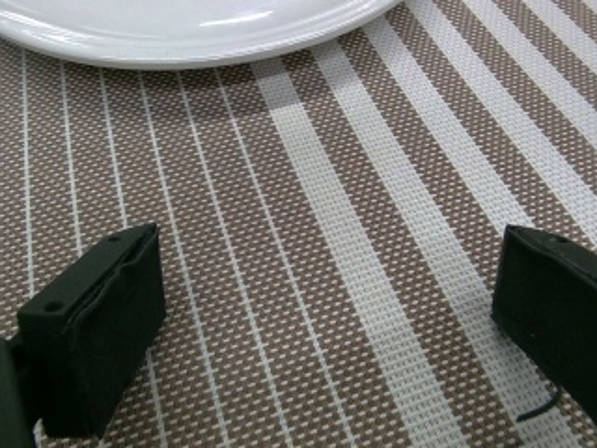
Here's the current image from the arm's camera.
Out of the surface at [398, 422] and the mat at [318, 168], which is closer in?
the surface at [398, 422]
Does the surface at [99, 88] appear closer to the camera than the surface at [96, 379] in this picture?
no
Range to the surface at [172, 96]? Report lengths in cm.
13.5 centimeters
Which is closest to the camera between the surface at [172, 84] and the surface at [133, 193]?
the surface at [133, 193]
